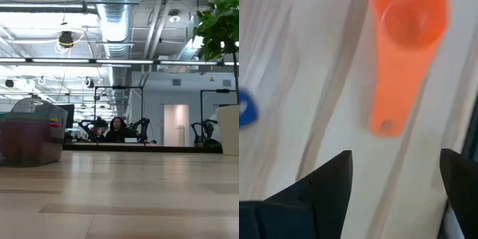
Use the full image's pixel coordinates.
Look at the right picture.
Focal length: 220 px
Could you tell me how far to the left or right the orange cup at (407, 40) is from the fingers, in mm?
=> Right: 15mm
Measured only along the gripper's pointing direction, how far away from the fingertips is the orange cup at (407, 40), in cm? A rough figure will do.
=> Roughly 9cm
